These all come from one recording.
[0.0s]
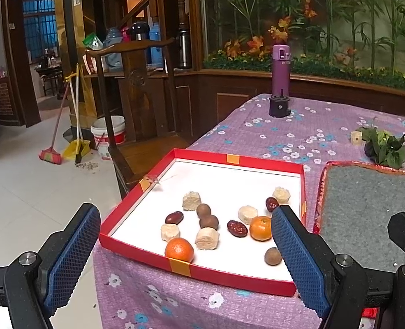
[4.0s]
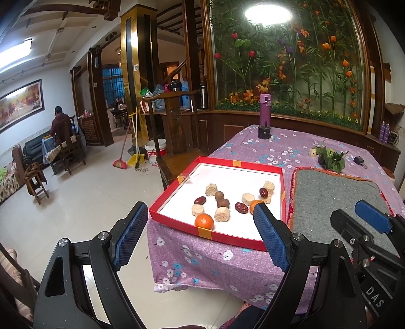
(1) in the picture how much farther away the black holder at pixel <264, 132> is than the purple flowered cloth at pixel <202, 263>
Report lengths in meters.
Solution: 0.44
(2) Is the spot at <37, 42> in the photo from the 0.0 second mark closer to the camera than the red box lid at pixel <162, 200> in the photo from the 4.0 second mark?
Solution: no
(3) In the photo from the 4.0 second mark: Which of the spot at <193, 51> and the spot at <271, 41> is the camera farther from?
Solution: spot at <193, 51>
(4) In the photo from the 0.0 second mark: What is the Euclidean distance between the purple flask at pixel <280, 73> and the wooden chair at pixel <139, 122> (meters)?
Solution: 0.77
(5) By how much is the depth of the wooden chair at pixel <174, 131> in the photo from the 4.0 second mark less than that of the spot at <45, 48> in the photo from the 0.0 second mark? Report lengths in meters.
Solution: 2.97
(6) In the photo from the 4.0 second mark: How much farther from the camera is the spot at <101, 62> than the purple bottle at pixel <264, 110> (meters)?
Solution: 1.78
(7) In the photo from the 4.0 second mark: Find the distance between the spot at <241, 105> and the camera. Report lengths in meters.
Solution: 1.56
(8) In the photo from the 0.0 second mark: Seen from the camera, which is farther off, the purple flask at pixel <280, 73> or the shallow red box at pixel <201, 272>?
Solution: purple flask
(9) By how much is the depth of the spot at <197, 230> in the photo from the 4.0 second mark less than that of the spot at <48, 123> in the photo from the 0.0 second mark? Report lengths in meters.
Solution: 2.87
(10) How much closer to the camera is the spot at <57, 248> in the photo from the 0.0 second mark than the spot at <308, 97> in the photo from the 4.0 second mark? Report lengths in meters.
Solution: 1.13
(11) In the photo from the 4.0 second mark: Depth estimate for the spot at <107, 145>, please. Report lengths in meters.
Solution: 3.30
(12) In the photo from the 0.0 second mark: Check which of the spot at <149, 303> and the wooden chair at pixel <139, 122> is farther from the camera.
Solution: wooden chair at pixel <139, 122>
